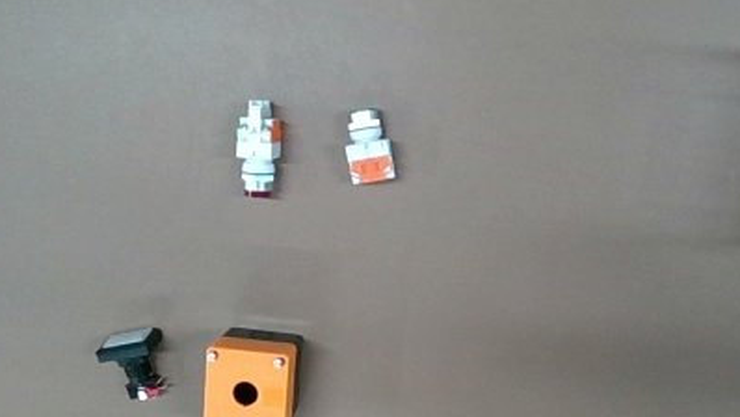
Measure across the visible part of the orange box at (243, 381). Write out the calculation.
Actual size: about 8.0 cm
Endpoints: (204, 378), (297, 387)
Size in the image = sqrt((297 - 204)^2 + (387 - 378)^2) = 93 px
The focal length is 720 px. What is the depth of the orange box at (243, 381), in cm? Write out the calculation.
Depth = focal length * actual size / size in the image = 720 * 8.0 / 93 = 61.9 cm
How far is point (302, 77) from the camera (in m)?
0.637
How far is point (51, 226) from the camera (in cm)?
66.6
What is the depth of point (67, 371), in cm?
69.0
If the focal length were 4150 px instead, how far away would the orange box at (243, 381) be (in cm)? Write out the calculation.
Depth = focal length * actual size / size in the image = 4150 * 8.0 / 93 = 357.0 cm
